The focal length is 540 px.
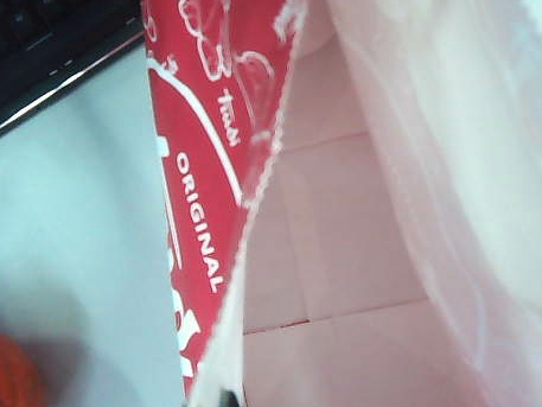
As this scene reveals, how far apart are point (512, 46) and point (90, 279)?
0.301 m

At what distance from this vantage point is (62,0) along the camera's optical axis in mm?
315

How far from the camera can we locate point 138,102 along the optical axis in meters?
0.341

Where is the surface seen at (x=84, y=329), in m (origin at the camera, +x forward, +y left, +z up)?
(0.324, 0.111, -0.075)

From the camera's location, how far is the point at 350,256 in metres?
0.329

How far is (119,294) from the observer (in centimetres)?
32.6

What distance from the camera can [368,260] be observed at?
0.329 metres

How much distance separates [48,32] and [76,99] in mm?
45

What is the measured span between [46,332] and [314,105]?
214mm

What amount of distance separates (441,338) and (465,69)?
0.167m

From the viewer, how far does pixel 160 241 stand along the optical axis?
0.329 meters

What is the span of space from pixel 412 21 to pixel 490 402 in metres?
0.235

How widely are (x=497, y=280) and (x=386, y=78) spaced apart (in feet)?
0.461

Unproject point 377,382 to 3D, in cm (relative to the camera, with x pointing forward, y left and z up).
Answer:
(31.8, -6.2, -10.4)

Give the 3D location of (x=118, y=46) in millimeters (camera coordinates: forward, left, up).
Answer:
(327, 94, 96)

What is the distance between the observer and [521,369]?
315mm

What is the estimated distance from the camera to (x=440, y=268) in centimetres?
32.8

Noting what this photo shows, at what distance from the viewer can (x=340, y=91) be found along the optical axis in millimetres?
342
